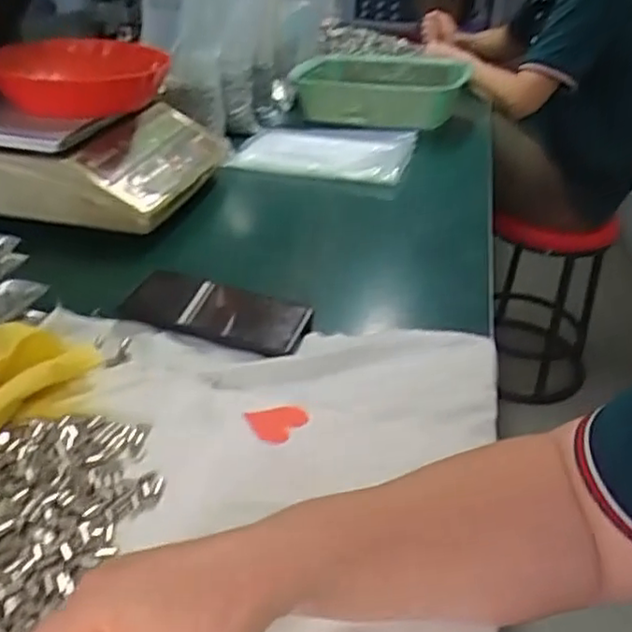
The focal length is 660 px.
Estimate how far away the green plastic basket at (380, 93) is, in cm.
112.9
